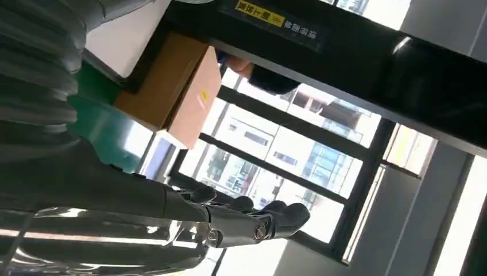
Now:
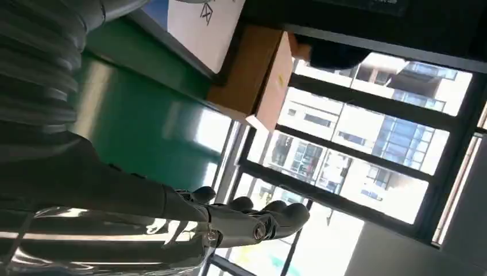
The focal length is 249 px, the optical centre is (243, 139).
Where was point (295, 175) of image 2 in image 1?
[228, 190]
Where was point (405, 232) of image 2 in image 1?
[320, 250]
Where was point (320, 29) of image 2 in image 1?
[243, 50]
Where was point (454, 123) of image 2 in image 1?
[366, 154]
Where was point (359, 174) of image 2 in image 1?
[289, 193]
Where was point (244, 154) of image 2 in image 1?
[176, 166]
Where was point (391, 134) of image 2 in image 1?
[319, 158]
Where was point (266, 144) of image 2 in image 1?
[201, 157]
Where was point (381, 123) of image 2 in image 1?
[312, 147]
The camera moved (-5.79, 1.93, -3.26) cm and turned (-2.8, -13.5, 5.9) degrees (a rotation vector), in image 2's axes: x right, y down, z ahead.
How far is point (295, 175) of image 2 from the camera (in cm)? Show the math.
Same point in image 1: (228, 190)
Lens distortion: small
With the camera's turn undone = (228, 190) rotated by (2.8, 13.5, -5.9) degrees = (292, 176)
Parallax in x = 292 - 295 = -3 px, too small to triangulate
Depth by eye: about 290.1 cm
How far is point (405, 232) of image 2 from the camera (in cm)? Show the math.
Same point in image 1: (320, 250)
Lens distortion: small
With the camera's turn undone = (320, 250) rotated by (2.8, 13.5, -5.9) degrees = (400, 235)
Parallax in x = 400 - 405 = -5 px, too small to triangulate
Depth by eye: about 239.4 cm
